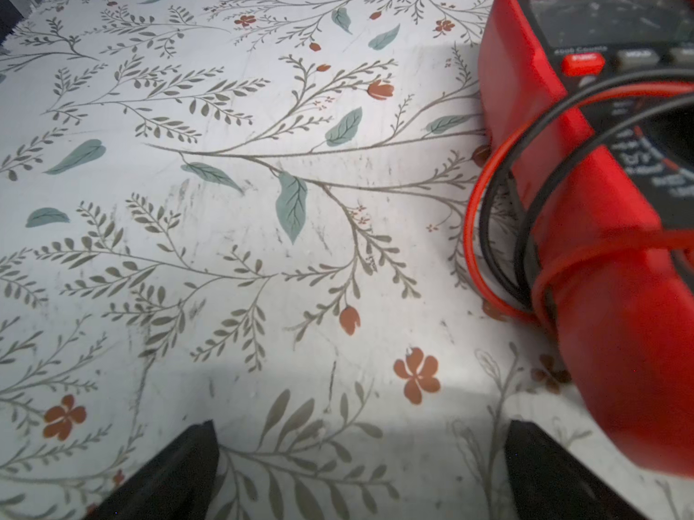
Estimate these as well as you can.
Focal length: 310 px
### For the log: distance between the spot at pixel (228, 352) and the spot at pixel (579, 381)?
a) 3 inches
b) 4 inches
b) 4 inches

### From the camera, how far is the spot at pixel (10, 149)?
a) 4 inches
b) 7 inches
b) 7 inches

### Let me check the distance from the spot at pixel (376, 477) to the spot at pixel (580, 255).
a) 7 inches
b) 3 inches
b) 3 inches

